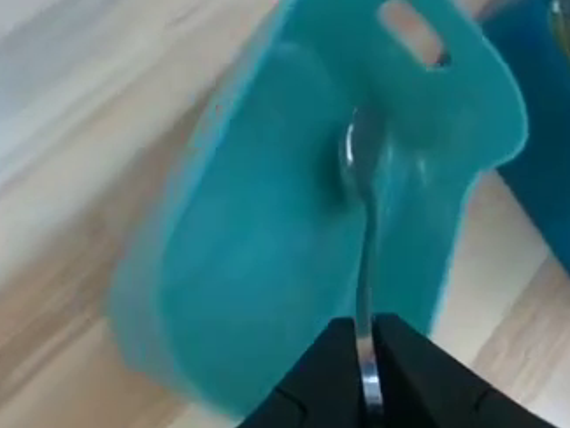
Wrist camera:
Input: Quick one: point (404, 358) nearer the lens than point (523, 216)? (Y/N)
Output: Y
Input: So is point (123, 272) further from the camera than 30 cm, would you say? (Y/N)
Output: N
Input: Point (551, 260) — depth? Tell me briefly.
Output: It's about 28.8 cm away.
